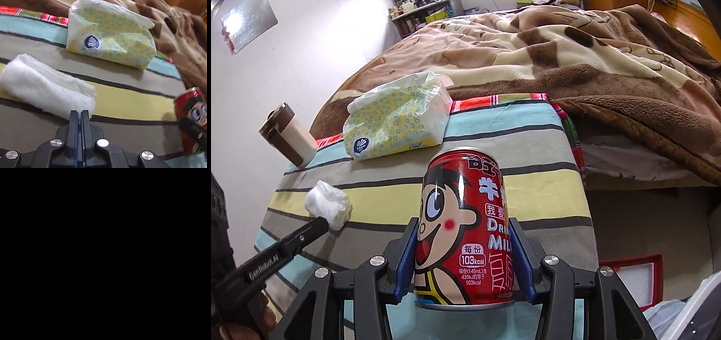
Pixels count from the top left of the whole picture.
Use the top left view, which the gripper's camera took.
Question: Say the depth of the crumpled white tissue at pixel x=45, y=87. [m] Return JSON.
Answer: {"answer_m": 0.122}

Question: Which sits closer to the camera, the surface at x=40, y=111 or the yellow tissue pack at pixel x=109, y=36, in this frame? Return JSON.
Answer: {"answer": "surface at x=40, y=111"}

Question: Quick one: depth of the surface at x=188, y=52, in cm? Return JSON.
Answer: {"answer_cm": 55.4}

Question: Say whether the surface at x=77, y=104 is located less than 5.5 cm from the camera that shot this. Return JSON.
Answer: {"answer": false}

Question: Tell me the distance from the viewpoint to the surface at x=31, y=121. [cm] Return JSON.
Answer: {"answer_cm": 11.5}

